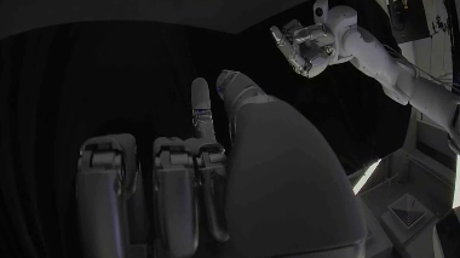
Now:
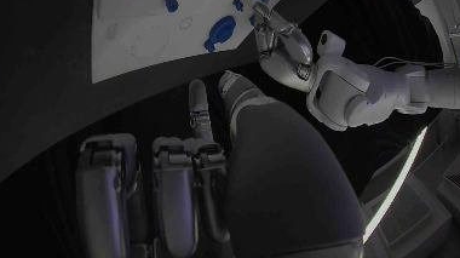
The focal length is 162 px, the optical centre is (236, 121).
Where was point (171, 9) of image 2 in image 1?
out of view
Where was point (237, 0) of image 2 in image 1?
out of view
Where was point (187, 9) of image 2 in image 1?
out of view
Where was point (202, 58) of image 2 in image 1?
out of view
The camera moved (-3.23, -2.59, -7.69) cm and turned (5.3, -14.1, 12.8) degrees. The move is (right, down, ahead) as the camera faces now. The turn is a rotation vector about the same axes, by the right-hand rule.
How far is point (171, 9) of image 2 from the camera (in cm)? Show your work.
Match in image 1: out of view, so can't triangulate
Depth ≈ 15.4 cm
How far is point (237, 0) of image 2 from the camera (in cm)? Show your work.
Match in image 1: out of view, so can't triangulate
Depth ≈ 26.2 cm
